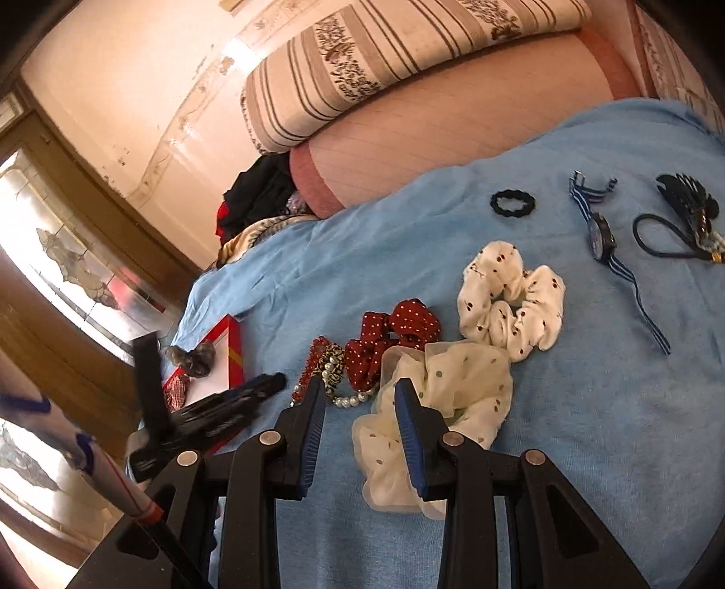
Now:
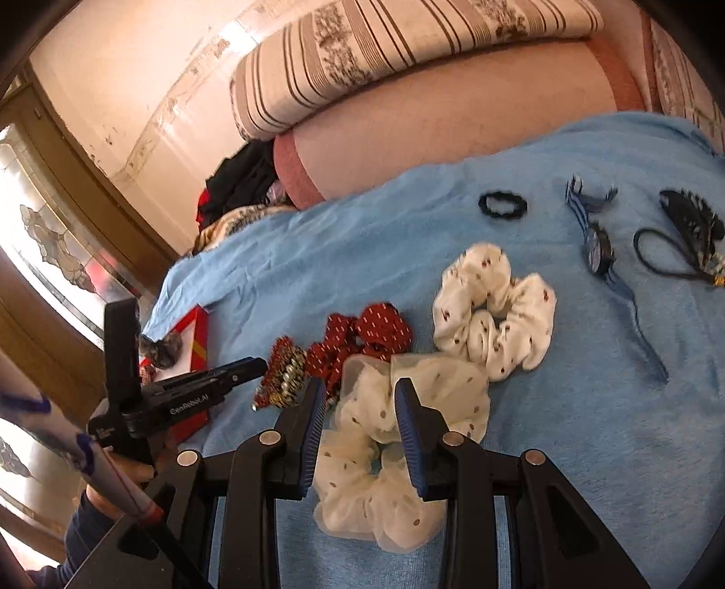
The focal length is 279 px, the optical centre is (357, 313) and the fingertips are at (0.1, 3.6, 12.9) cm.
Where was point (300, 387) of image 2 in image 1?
[339, 380]
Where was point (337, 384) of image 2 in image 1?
[376, 374]
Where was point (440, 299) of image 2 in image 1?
[463, 292]
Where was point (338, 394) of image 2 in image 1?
[378, 383]
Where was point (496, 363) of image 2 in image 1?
[515, 345]
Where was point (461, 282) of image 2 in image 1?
[481, 277]
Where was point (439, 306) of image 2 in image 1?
[462, 299]
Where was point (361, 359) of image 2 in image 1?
[398, 349]
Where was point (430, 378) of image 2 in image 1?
[460, 362]
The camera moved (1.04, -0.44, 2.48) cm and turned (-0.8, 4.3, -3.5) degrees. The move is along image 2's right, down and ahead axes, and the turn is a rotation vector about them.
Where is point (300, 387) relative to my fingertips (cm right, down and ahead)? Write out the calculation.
Same point in image 1: (339, 380)
Lens distortion: too large to triangulate
Depth by eye ≈ 24.7 cm
Right of the camera ≈ -5.3 cm
Down from the camera ≈ 6.9 cm
From the fingertips = (right, down, depth) - fingertips = (-5.3, 6.9, 24.7) - (0.1, 3.6, 12.9) = (-5.4, 3.3, 11.8) cm
Would closing now pinch that exact spot? no
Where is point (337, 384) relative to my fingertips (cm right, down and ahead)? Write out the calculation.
Same point in image 1: (376, 374)
Lens distortion: too large to triangulate
Depth by eye ≈ 19.7 cm
Right of the camera ≈ -1.5 cm
Down from the camera ≈ 5.2 cm
From the fingertips = (right, down, depth) - fingertips = (-1.5, 5.2, 19.7) - (0.1, 3.6, 12.9) = (-1.6, 1.6, 6.8) cm
Would closing now pinch that exact spot? no
